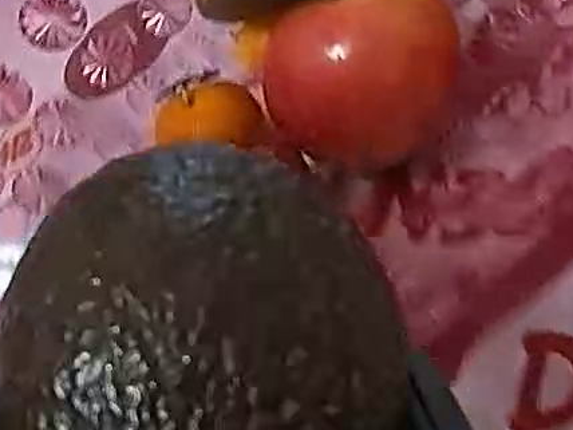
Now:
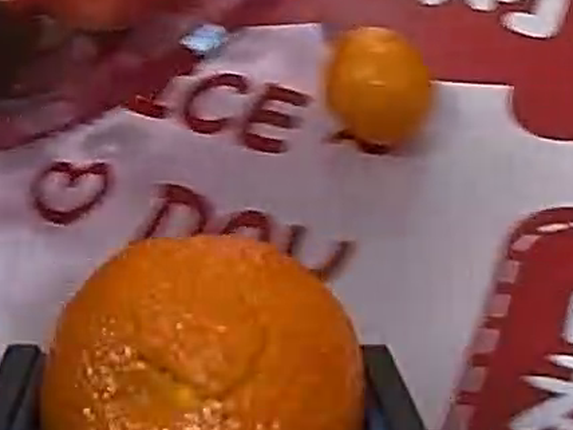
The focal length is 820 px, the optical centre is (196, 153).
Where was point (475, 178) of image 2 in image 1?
out of view
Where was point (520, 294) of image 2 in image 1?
out of view
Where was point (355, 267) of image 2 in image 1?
out of view
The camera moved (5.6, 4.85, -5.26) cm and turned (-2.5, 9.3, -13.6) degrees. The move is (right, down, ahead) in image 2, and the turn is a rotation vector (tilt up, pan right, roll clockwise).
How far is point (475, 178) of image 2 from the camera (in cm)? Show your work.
Match in image 1: out of view, so can't triangulate
Estimated depth ~ 27.3 cm
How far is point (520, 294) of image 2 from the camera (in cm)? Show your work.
Match in image 1: out of view, so can't triangulate
Estimated depth ~ 24.2 cm
